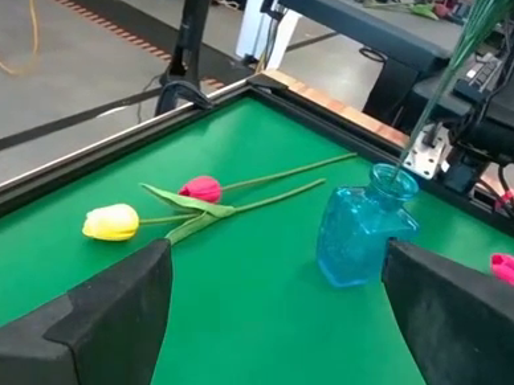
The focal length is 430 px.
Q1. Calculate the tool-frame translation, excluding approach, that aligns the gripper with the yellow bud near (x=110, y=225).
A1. left by 13.1 centimetres; down by 11.2 centimetres

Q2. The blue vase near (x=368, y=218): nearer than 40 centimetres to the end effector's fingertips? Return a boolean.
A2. true

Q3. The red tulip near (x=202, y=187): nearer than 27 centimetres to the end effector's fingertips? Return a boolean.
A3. false

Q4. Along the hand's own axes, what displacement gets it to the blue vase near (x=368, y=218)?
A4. right by 10.0 centimetres; down by 10.7 centimetres; forward by 25.5 centimetres

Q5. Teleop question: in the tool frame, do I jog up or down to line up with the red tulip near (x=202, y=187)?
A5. down

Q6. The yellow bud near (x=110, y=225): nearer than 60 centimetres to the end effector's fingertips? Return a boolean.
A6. true

